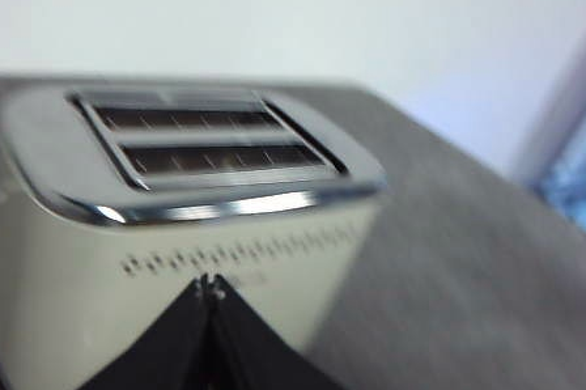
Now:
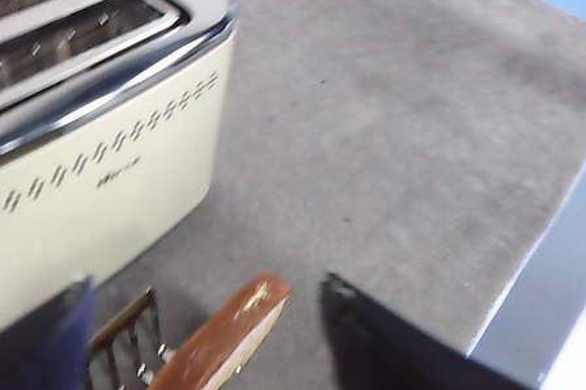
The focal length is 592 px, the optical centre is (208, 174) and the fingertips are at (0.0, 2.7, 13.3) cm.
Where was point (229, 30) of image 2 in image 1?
[376, 198]
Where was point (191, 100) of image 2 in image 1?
[325, 245]
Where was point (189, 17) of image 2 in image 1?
[344, 174]
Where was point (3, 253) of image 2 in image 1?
[125, 306]
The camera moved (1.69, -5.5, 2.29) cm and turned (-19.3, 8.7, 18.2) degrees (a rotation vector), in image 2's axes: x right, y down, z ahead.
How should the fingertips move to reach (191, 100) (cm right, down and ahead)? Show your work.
Match in image 1: (325, 245)
Lens distortion: small
Without the rotation = (325, 245) rotated by (19.3, -8.7, -18.2) degrees = (220, 20)
Shift in y = 20 - 100 = -80 px
Pixels from centre = 20 - 174 = -154 px
Depth = (focal length * move down - pixels from centre * move ahead) / shift = (592 * (-5.5) - (-154) * 2.29) / (-80) = (-3256 - (-352.66)) / (-80) = -2903.34 / (-80) = 36.3 cm
Right of the camera = (x - centre x) * depth / focal length = (191 - 208) * 36.3 / 592 = -1.0 cm
Down from the camera = (y - centre y) * depth / focal length = (100 - 174) * 36.3 / 592 = -4.5 cm
From the fingertips = (right, down, depth) - fingertips = (-1.0, -4.5, 36.3) - (0.0, 2.7, 13.3) = (-1.0, -7.2, 23.0) cm
Between the fingers? no
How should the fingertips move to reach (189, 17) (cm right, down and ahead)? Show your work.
Match in image 1: (344, 174)
Lens distortion: small
Without the rotation = (344, 174) rotated by (19.3, -8.7, -18.2) degrees = (219, -59)
Shift in y = -59 - 17 = -76 px
Pixels from centre = -59 - 174 = -233 px
Depth = (focal length * move down - pixels from centre * move ahead) / shift = (592 * (-5.5) - (-233) * 2.29) / (-76) = (-3256 - (-533.57)) / (-76) = -2722.43 / (-76) = 35.8 cm
Right of the camera = (x - centre x) * depth / focal length = (189 - 208) * 35.8 / 592 = -1.1 cm
Down from the camera = (y - centre y) * depth / focal length = (17 - 174) * 35.8 / 592 = -9.5 cm
From the fingertips = (right, down, depth) - fingertips = (-1.1, -9.5, 35.8) - (0.0, 2.7, 13.3) = (-1.1, -12.2, 22.5) cm
Between the fingers? no
